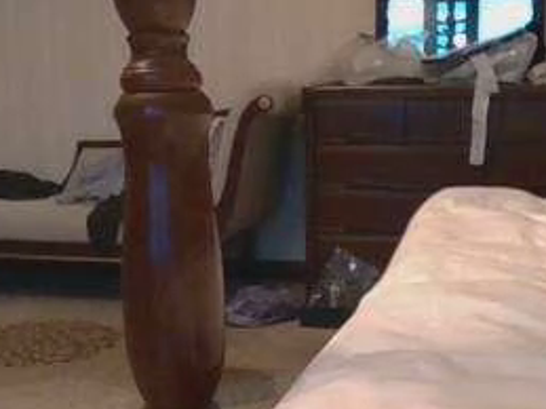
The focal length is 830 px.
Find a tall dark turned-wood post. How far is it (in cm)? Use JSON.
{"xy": [171, 254], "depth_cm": 77.0}
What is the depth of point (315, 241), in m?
3.373
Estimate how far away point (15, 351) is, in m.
2.793
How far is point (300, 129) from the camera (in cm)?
364.6
